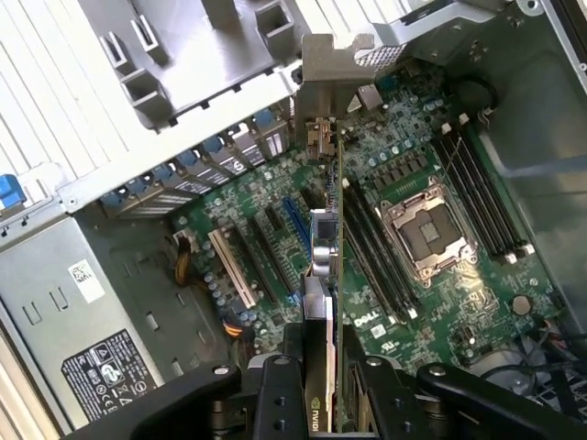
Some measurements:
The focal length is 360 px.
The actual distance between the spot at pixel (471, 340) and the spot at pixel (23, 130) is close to 52.9 centimeters.
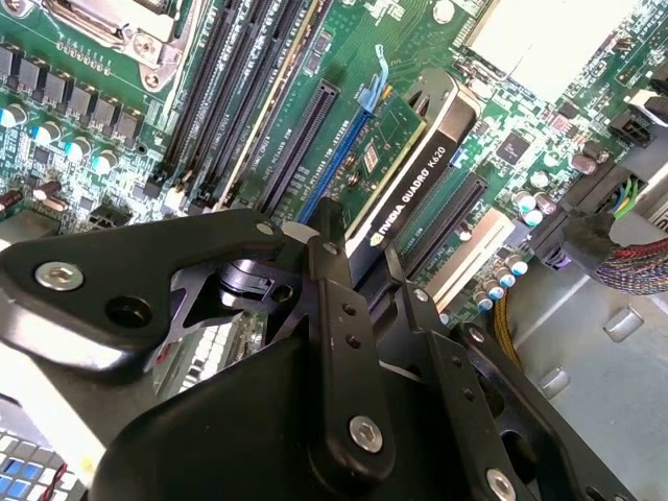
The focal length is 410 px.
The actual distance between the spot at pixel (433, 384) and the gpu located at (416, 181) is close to 6.8 centimeters.
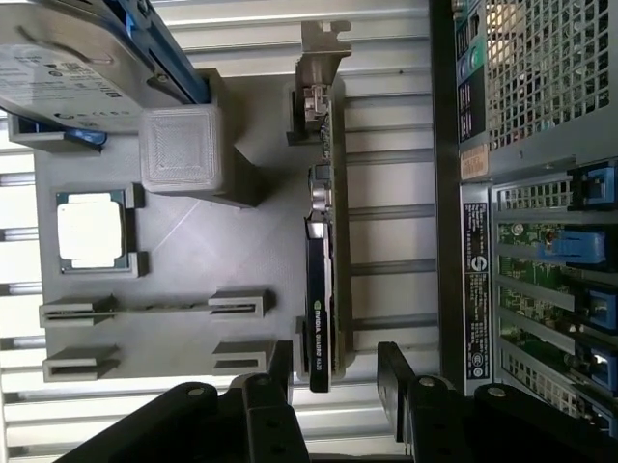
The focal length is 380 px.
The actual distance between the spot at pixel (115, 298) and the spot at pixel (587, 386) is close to 26.9 centimeters.
